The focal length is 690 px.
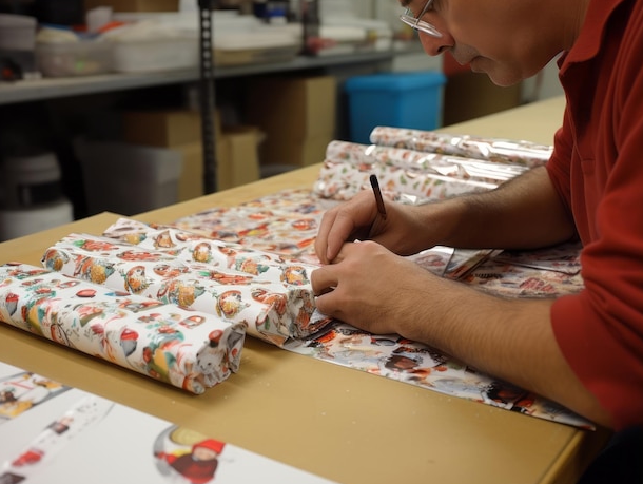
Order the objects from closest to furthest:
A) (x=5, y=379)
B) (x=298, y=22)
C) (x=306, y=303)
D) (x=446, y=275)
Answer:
(x=5, y=379) → (x=306, y=303) → (x=446, y=275) → (x=298, y=22)

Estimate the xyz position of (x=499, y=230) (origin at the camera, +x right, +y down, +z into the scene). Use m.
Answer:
(0.30, -0.02, 1.16)

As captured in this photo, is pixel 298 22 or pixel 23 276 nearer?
pixel 23 276

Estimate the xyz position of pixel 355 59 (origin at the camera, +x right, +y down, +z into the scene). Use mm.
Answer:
(161, -857, 3268)

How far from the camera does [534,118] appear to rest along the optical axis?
7.42 feet

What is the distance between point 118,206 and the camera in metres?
2.59

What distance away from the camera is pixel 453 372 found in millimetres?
779

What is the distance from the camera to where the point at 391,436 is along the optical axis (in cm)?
66

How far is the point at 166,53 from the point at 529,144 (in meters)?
1.37

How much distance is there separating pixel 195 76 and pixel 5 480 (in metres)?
2.07

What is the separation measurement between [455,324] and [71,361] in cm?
44

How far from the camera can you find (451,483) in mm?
593

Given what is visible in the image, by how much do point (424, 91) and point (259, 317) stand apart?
2.78 metres

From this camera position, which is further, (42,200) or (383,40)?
(383,40)

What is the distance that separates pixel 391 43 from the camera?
3.53 m

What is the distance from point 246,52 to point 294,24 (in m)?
0.38

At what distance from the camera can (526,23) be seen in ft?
2.73

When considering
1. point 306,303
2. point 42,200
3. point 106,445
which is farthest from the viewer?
point 42,200

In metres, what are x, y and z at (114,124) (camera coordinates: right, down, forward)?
(-0.81, -0.46, 2.71)

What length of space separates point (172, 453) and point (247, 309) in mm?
236

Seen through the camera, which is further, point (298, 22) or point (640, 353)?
point (298, 22)

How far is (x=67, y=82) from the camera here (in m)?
2.04

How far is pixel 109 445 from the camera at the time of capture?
0.60 m
